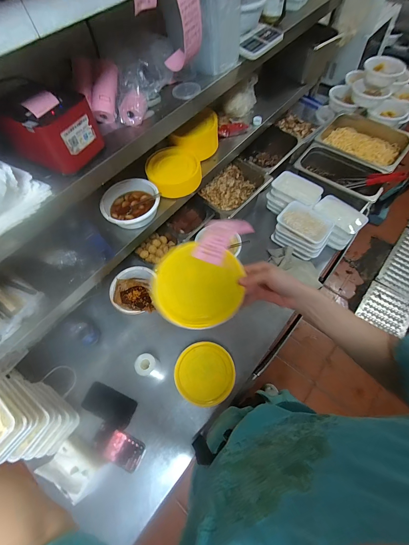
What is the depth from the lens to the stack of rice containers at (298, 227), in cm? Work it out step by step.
Edge pixels: (277, 216), (325, 246)
Physical size across the view ≈ 20.4 cm
Size in pixels = sqrt((325 - 277)^2 + (246 - 216)^2) = 57 px
Focal length ≈ 250 px
Distance from the camera = focal length * physical size / size in pixels = 250 * 20.4 / 57 = 89.5 cm
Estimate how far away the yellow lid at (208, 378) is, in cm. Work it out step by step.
Edge pixels: (204, 341), (204, 407)
Physical size across the view ≈ 18.8 cm
Size in pixels = 407 - 341 = 66 px
Distance from the camera = focal length * physical size / size in pixels = 250 * 18.8 / 66 = 71.2 cm
